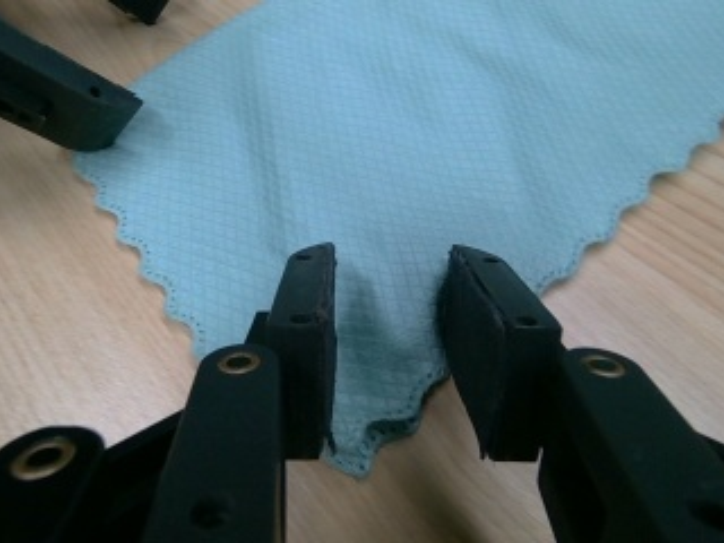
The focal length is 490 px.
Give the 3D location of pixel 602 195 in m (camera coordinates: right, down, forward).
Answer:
(0.062, -0.019, 0.126)

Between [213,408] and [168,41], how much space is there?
0.473 feet

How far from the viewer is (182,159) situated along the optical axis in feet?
0.410

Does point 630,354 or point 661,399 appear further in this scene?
point 630,354

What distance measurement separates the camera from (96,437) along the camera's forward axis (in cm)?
5.9

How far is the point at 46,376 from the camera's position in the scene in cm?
11.1

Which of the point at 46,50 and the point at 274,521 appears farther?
the point at 46,50

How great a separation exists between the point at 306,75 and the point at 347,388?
92 millimetres

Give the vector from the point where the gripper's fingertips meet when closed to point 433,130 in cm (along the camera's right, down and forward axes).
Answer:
(1.2, -4.5, 1.6)

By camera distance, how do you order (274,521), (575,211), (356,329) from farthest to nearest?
(575,211)
(356,329)
(274,521)

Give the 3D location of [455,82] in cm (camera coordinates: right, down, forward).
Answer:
(2.6, -5.3, 13.7)

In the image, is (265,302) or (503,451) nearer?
(503,451)

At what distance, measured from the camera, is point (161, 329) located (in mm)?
113

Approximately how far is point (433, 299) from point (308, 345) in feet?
0.127

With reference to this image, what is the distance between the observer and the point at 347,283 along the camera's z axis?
0.345 ft

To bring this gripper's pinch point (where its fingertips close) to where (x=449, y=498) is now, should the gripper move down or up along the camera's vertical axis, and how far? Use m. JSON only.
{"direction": "down", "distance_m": 0.037}

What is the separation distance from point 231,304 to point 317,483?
0.134ft

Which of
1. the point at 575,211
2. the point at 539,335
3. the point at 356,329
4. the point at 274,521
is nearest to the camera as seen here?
the point at 274,521

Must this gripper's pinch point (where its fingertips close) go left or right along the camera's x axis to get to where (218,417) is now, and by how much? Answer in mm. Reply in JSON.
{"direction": "left", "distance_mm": 24}

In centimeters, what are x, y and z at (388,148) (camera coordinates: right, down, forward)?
(0.7, -3.2, 12.6)

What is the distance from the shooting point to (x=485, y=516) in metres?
0.096

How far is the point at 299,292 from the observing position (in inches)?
3.14

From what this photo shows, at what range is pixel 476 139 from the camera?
0.126 m

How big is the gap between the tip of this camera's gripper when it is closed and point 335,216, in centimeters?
2.5

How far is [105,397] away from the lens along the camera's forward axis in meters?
0.108

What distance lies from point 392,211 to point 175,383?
63mm

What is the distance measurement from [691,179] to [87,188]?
163 millimetres
